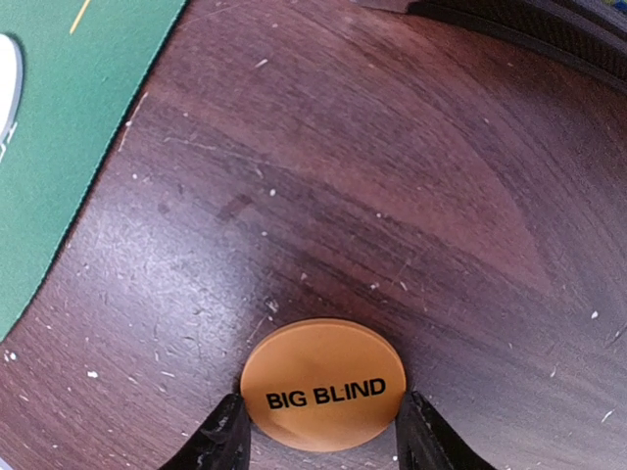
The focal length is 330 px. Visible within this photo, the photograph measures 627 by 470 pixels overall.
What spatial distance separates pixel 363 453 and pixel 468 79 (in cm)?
12.2

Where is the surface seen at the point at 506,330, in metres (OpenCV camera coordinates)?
(0.058, 0.030, 0.089)

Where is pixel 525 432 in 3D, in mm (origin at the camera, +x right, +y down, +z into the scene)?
(81, 79, 97)

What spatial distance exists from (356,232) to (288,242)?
0.02 metres

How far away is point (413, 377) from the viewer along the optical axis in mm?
91

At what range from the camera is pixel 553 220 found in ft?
0.27

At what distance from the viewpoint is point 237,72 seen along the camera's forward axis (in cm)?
7.7

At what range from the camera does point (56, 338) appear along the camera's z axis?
92 mm

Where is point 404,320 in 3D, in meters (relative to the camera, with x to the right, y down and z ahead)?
(0.024, 0.024, 0.088)

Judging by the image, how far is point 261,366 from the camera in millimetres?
86

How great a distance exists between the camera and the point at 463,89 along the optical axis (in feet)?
0.25

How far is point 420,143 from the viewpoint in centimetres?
8.0

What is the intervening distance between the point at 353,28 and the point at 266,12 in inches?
0.92

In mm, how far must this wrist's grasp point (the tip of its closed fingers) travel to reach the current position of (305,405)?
8

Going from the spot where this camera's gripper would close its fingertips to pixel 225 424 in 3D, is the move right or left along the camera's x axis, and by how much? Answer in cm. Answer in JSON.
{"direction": "left", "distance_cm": 2.4}

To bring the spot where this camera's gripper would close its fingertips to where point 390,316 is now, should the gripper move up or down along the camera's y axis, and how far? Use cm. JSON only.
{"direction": "up", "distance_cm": 3.2}

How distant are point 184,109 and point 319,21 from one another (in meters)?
0.04

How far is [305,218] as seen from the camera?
0.274 ft

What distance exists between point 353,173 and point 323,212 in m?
0.01

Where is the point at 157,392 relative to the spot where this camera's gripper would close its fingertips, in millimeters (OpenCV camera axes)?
(-55, -1, 2)

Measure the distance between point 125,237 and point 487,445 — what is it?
0.472ft

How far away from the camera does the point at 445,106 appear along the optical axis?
7.8cm
